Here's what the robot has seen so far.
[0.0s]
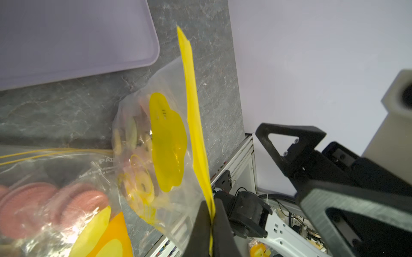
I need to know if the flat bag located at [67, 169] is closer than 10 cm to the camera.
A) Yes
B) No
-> B)
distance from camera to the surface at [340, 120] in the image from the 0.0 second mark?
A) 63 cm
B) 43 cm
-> B)
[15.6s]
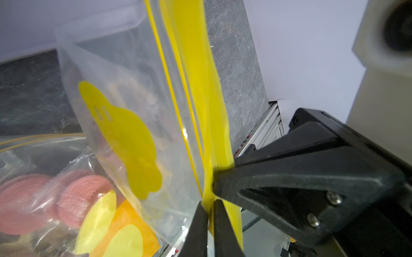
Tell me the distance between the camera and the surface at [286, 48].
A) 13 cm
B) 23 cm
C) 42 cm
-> C)
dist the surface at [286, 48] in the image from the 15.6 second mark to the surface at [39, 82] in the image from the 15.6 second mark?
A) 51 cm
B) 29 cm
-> A)
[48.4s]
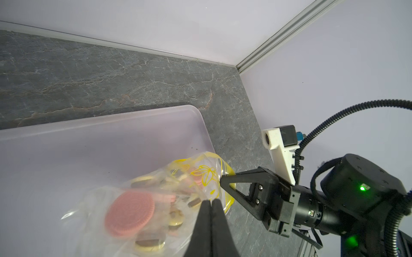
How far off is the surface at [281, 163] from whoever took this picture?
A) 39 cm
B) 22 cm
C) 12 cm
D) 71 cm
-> B)
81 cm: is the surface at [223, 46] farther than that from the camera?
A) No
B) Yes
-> A)
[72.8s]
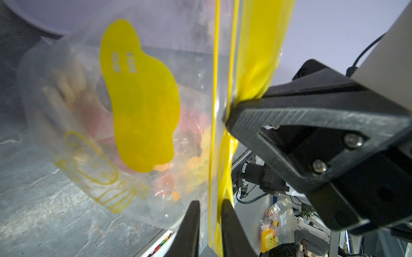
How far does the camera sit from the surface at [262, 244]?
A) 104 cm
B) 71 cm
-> B)
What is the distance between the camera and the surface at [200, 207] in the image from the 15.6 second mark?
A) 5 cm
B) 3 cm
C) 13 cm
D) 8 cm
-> D)
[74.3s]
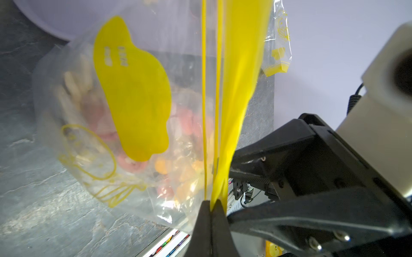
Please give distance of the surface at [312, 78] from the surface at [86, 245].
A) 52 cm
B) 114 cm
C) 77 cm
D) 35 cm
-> C)
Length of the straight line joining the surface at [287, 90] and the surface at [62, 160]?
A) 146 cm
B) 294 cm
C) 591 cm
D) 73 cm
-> D)
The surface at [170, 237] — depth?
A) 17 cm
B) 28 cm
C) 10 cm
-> B)
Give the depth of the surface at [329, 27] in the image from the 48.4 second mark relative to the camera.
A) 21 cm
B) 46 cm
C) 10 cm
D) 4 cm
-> B)
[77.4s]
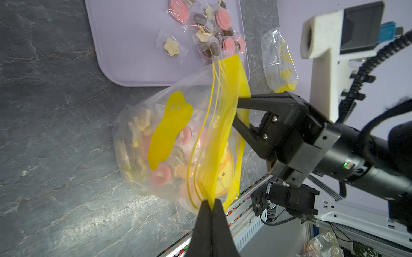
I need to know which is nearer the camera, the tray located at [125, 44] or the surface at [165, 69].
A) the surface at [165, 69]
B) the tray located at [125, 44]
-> B)
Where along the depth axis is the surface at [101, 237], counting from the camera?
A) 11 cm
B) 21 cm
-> B)
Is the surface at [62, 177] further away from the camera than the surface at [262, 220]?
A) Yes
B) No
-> B)
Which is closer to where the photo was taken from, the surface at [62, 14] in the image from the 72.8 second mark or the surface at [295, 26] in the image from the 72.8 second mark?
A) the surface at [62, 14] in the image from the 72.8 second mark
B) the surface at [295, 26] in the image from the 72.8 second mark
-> A)
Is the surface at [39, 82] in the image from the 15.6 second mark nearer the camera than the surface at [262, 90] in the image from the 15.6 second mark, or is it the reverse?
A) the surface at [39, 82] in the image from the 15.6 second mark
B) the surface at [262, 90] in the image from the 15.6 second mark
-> A)
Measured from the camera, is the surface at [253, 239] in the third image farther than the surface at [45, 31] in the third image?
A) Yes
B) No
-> A)
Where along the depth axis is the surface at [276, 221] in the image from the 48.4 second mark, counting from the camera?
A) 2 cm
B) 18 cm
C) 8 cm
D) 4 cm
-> B)
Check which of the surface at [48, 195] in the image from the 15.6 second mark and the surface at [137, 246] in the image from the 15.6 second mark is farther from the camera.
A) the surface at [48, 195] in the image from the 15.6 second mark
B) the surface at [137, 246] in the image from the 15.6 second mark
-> B)
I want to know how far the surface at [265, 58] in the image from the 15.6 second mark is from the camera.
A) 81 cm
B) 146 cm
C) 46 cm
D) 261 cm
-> C)
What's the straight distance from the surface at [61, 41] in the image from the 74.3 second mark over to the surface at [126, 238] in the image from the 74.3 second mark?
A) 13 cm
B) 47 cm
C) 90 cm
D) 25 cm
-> D)
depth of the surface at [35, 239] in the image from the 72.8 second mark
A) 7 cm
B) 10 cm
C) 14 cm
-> C)
